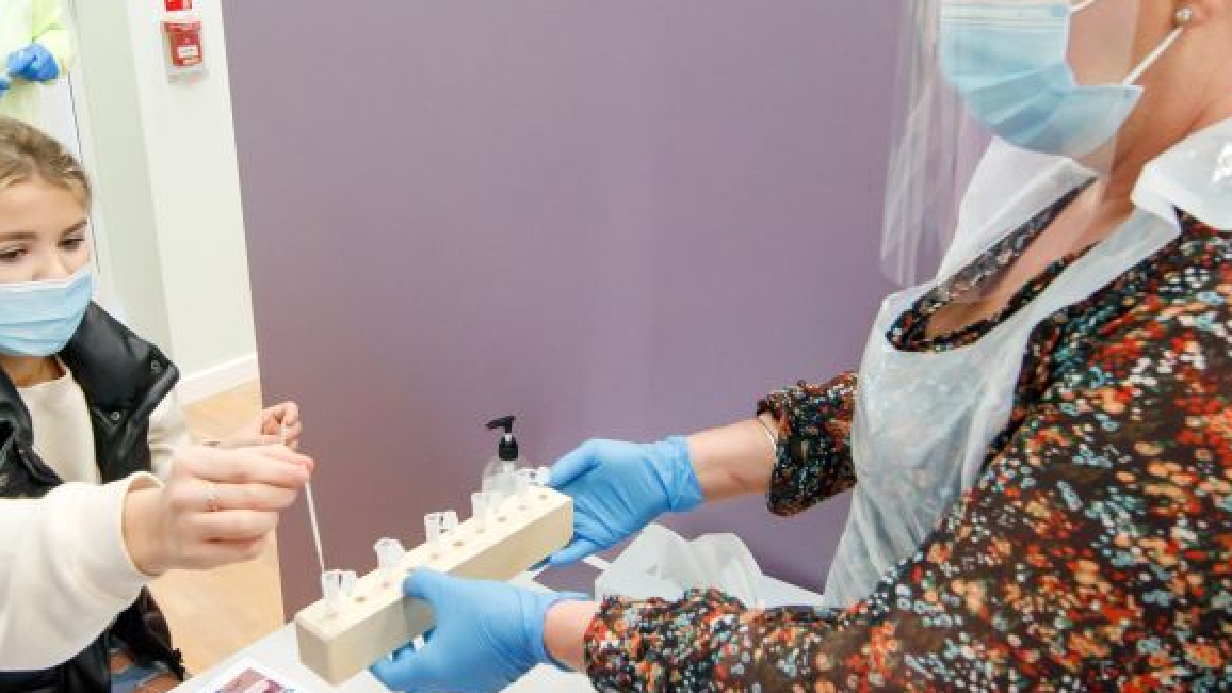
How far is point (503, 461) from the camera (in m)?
1.095
